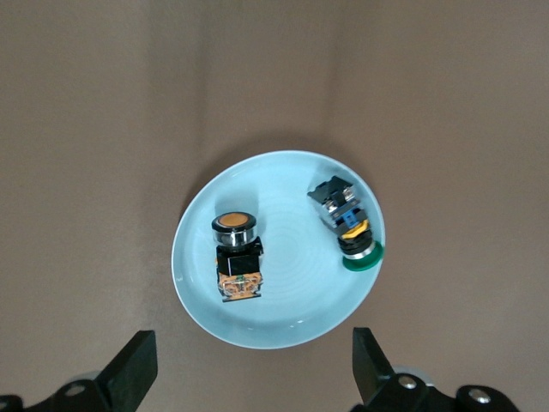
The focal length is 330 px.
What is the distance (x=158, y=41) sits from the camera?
0.742 feet

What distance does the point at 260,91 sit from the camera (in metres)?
0.252

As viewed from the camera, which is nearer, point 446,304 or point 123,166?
point 123,166

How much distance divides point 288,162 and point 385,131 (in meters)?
0.092

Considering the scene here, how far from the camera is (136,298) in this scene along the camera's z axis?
0.286m

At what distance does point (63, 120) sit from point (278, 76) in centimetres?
15.6

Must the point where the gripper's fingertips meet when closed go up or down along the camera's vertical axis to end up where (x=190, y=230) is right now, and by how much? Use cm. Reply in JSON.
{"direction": "up", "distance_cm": 4.5}

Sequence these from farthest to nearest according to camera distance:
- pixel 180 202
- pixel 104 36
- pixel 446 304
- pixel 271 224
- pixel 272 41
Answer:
pixel 446 304, pixel 271 224, pixel 180 202, pixel 272 41, pixel 104 36

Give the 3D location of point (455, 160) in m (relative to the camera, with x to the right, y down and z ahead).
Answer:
(0.167, -0.047, 0.311)

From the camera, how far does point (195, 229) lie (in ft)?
0.891

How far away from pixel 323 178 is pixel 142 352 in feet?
0.633

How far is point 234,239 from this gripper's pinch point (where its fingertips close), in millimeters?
98

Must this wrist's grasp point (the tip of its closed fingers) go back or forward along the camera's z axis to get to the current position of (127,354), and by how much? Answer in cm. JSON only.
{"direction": "back", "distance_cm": 3.8}

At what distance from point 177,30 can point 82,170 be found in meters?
0.121

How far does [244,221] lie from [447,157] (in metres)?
0.199

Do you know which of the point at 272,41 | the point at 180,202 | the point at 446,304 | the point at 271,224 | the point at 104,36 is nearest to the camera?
the point at 104,36

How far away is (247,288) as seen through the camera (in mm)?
270

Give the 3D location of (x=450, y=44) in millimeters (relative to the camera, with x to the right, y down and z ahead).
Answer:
(144, -137, 273)

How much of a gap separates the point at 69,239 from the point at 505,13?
1.306 feet

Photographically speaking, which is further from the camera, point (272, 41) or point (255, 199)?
point (255, 199)

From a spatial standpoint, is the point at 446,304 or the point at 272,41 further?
the point at 446,304

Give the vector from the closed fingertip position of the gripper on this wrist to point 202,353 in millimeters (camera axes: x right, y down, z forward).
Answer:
(-61, 76, 155)

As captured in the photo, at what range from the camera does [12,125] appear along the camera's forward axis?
0.733ft

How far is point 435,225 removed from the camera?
331mm

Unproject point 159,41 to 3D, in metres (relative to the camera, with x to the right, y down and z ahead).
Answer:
(-0.081, -0.115, 0.226)

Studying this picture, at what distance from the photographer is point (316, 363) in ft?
1.170

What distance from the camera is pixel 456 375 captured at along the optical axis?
0.416m
